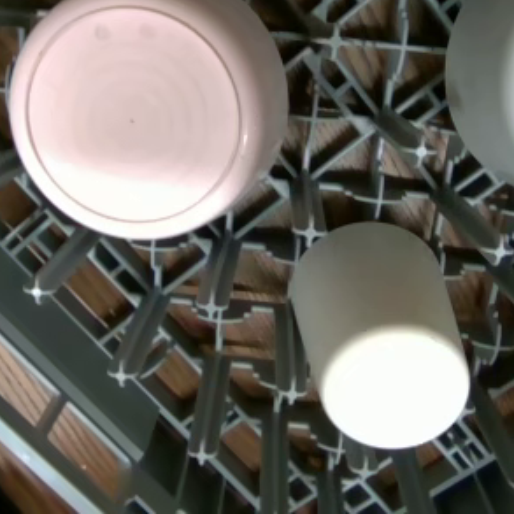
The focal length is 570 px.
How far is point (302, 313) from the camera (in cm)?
26.5
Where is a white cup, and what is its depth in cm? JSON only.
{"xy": [378, 323], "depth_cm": 21.0}
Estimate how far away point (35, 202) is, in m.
0.308
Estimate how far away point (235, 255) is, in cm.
29.9
